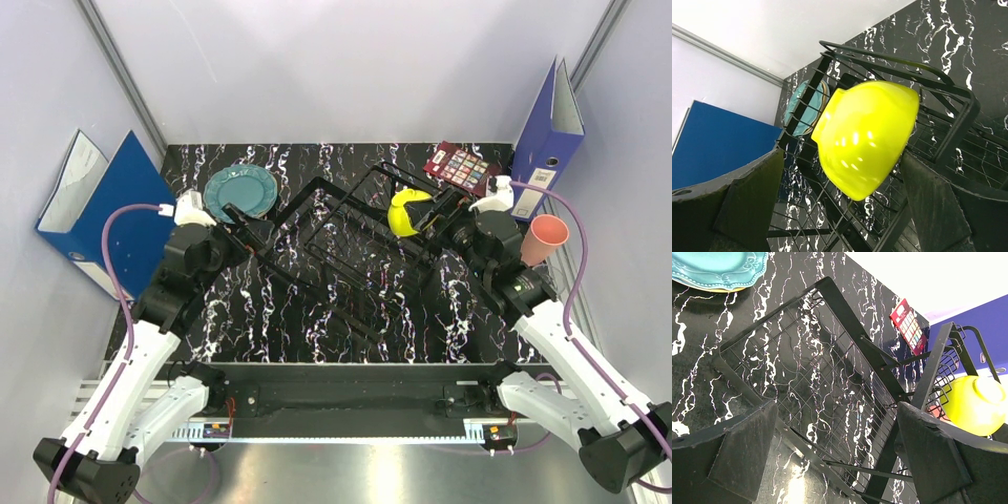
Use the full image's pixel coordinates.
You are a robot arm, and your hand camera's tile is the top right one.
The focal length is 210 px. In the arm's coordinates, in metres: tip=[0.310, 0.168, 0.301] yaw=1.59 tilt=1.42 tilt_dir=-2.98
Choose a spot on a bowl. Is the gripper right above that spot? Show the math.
Bowl: at (866, 136)
Where the gripper would land: (841, 155)
Error right in the image ≈ 0.021 m
Error up in the image ≈ 0.009 m
Image right, in the arm's axes = (cos(yaw), sin(yaw)) = (cos(1.59), sin(1.59)) = (-0.019, 1.000)
Image up, in the arm's axes = (-sin(yaw), cos(yaw)) = (-1.000, -0.019)
Move = error right * image right + error up * image up = 0.021 * (-0.019, 1.000) + 0.009 * (-1.000, -0.019) = (-0.009, 0.021) m
Goal = tip + move = (0.310, 0.168) + (-0.009, 0.021) = (0.301, 0.189) m
Distance to move = sqrt((-0.009)^2 + 0.021^2) = 0.023 m
Lined up (within 0.02 m)? 0.023 >= 0.02, so no
